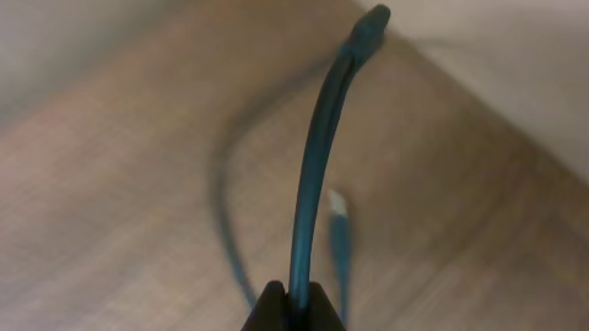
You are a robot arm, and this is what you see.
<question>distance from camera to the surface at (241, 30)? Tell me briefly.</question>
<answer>Close to 11.7 inches.</answer>
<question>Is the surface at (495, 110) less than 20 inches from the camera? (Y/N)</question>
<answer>Y</answer>
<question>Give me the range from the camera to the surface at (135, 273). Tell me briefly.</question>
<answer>About 9.0 inches from the camera.</answer>
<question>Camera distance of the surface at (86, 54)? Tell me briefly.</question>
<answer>11.0 inches, roughly.</answer>
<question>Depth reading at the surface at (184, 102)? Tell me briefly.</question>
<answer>Close to 10.7 inches.</answer>
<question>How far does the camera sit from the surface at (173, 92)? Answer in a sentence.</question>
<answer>I'd estimate 10.8 inches.</answer>
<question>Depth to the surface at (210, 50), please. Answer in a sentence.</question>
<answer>Its depth is about 11.4 inches.</answer>
